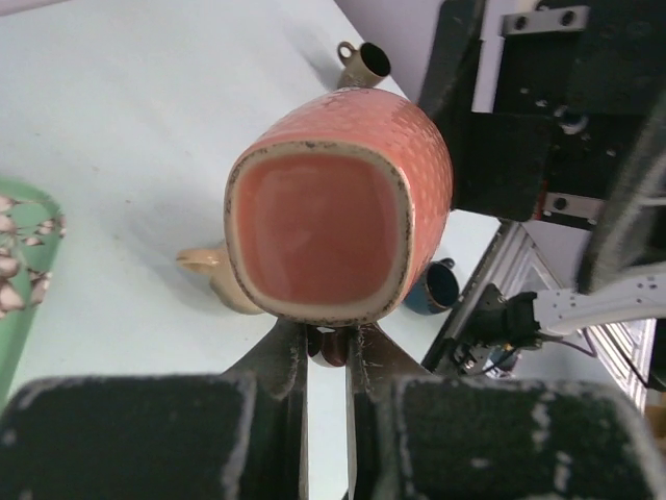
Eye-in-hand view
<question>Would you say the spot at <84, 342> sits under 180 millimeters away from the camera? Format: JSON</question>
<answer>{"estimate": false}</answer>
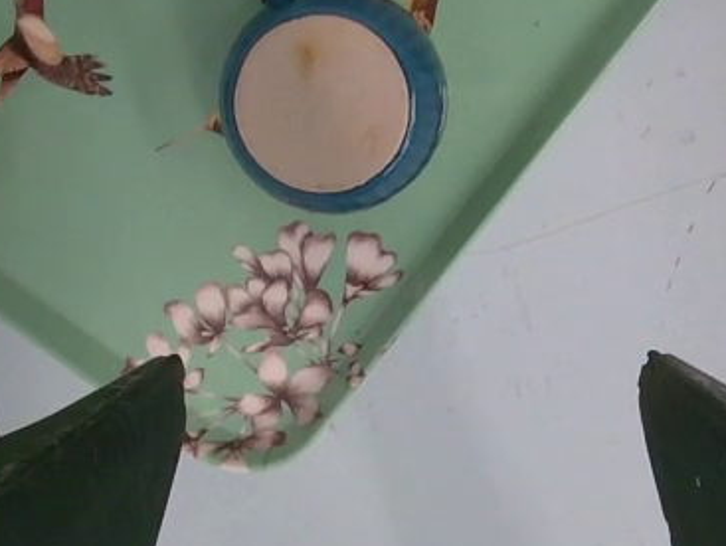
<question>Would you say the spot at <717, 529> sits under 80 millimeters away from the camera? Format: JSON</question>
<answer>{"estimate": false}</answer>
